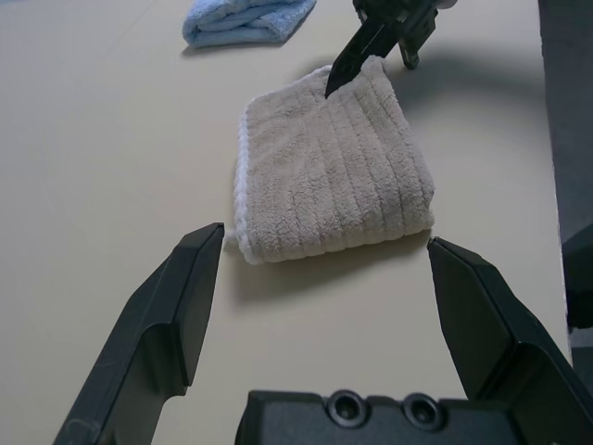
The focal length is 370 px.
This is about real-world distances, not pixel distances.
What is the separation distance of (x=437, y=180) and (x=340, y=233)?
0.312 ft

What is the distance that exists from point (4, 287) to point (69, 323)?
100 millimetres

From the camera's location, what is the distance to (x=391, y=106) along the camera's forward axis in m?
0.25

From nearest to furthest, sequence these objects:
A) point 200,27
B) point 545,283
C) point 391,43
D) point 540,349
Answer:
point 540,349 → point 545,283 → point 391,43 → point 200,27

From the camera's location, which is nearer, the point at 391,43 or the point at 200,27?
the point at 391,43

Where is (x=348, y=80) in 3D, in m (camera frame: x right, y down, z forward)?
(0.043, -0.117, 0.296)

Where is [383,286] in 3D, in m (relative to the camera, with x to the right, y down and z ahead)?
(0.055, 0.038, 0.230)

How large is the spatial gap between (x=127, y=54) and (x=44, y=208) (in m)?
0.24

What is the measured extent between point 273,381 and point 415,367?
0.08 metres

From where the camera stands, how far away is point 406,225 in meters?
0.23

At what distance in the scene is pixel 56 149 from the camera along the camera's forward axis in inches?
16.45

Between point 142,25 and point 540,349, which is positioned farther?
point 142,25

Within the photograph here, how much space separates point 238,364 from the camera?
235mm

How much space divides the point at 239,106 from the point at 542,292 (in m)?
0.30

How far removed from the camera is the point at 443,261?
0.11m

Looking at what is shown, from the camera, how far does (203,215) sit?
31.2 centimetres

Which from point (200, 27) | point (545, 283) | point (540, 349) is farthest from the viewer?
point (200, 27)

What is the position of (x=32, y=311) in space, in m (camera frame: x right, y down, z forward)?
(-0.227, 0.074, 0.312)

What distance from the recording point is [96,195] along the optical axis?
36.4cm

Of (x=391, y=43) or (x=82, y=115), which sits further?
(x=82, y=115)

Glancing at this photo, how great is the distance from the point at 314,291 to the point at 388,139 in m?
0.11

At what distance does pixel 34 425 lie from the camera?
9.96 inches

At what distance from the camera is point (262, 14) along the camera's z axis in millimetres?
398
